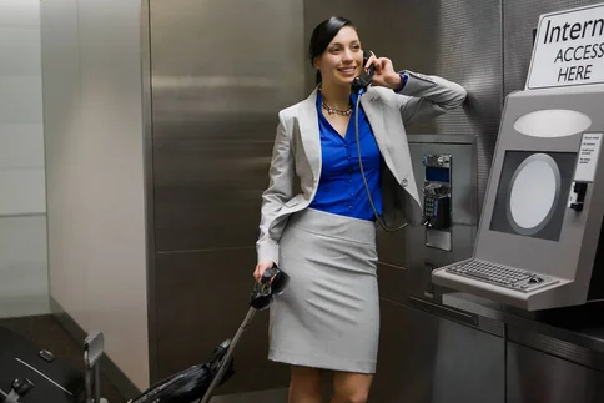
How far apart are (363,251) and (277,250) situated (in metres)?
0.31

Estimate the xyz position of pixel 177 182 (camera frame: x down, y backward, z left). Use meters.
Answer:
(-0.09, -4.63, 0.61)

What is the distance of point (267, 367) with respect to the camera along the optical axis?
191 inches

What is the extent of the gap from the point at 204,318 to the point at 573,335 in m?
2.39

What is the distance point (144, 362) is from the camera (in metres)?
4.75

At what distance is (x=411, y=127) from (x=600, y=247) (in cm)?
139

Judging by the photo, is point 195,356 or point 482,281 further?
point 195,356

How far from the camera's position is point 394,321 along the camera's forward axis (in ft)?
13.5

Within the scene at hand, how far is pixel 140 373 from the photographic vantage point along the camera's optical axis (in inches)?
190

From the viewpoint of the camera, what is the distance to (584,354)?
2998mm

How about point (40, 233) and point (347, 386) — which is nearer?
point (347, 386)

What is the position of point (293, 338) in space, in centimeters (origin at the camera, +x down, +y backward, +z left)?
(49, -337, 3)

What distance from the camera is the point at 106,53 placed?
5.20m

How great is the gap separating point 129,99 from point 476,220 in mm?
2085

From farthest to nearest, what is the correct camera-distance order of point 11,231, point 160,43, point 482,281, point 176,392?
point 11,231 > point 160,43 > point 176,392 > point 482,281

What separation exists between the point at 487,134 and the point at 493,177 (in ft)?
1.62

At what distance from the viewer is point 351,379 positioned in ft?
11.1

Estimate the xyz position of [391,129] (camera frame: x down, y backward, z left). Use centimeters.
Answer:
(-26, -338, -32)

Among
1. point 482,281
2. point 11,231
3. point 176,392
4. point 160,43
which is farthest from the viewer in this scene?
point 11,231

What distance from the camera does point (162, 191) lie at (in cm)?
460

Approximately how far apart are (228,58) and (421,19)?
1214 millimetres

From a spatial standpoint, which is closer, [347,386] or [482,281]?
[482,281]

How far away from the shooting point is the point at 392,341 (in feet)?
13.6
